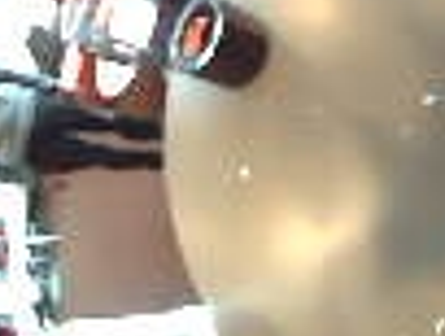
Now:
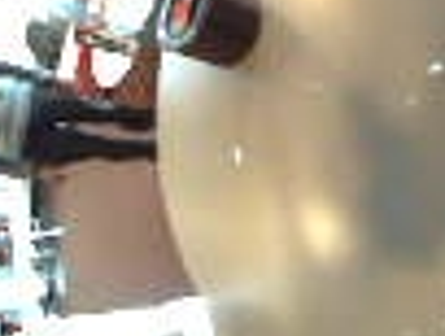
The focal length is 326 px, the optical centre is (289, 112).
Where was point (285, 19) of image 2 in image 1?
[291, 47]
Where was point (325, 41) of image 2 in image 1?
[329, 68]
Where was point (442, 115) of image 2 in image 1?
[439, 139]
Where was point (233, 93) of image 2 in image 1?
[240, 115]
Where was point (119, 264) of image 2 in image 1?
[116, 273]
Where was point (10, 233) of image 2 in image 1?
[6, 237]
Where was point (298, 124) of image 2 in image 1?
[304, 144]
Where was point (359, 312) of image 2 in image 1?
[360, 320]
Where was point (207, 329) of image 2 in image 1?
out of view
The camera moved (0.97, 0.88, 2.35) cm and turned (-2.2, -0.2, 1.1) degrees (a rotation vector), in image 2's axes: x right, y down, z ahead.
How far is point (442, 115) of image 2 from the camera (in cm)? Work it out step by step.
In image 1: (439, 139)
Lens distortion: too large to triangulate
Estimated depth ≈ 25.9 cm
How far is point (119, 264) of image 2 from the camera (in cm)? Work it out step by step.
In image 1: (116, 273)
Lens distortion: too large to triangulate
Estimated depth ≈ 235.3 cm
